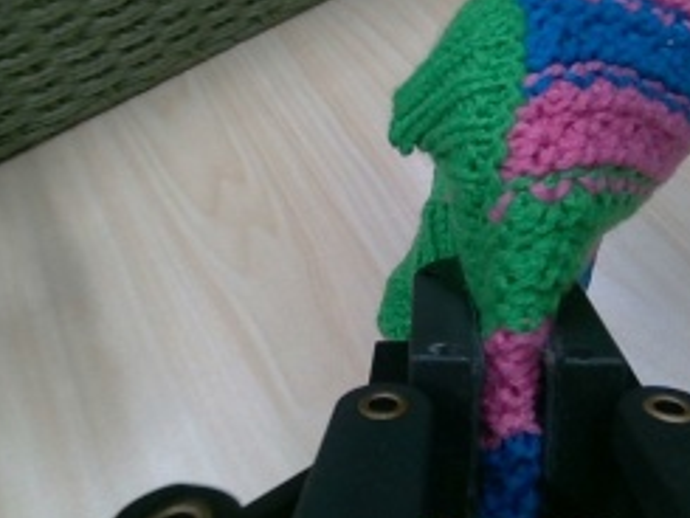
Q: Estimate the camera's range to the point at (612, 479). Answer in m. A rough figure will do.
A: About 0.07 m
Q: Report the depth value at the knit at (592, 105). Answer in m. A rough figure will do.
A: About 0.08 m
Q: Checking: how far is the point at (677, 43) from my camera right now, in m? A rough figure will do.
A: About 0.08 m
